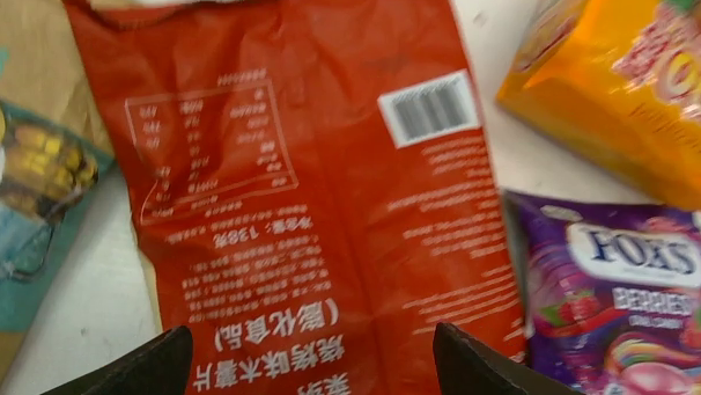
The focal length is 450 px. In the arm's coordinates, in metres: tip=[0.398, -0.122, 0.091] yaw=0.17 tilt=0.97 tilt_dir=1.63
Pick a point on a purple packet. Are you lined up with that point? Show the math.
Purple packet: at (609, 312)
Spot straight below the gripper: (300, 327)
Error right in the picture ≈ 0.151 m
Error up in the picture ≈ 0.006 m
Picture right, in the arm's axes = (cos(yaw), sin(yaw)) = (cos(0.17), sin(0.17)) = (0.986, 0.169)
Picture up, in the arm's axes = (-sin(yaw), cos(yaw)) = (-0.169, 0.986)
Move = error right × picture right + error up × picture up = 0.151 × (0.986, 0.169) + 0.006 × (-0.169, 0.986) = (0.148, 0.031) m
Target = tip + move = (0.398, -0.122) + (0.148, 0.031) = (0.546, -0.091) m
Distance to move = √(0.148² + 0.031²) = 0.151 m
Lined up (within 0.02 m)? 0.151 ≥ 0.02, so no
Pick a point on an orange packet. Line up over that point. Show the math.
Orange packet: at (620, 70)
Spot straight below the gripper: (300, 327)
Error right in the picture ≈ 0.142 m
Error up in the picture ≈ 0.116 m
Picture right, in the arm's axes = (cos(yaw), sin(yaw)) = (cos(0.17), sin(0.17)) = (0.986, 0.169)
Picture up, in the arm's axes = (-sin(yaw), cos(yaw)) = (-0.169, 0.986)
Move = error right × picture right + error up × picture up = 0.142 × (0.986, 0.169) + 0.116 × (-0.169, 0.986) = (0.120, 0.138) m
Target = tip + move = (0.398, -0.122) + (0.120, 0.138) = (0.518, 0.016) m
Distance to move = √(0.120² + 0.138²) = 0.183 m
Lined up already (within 0.02 m)? 0.183 ≥ 0.02, so no
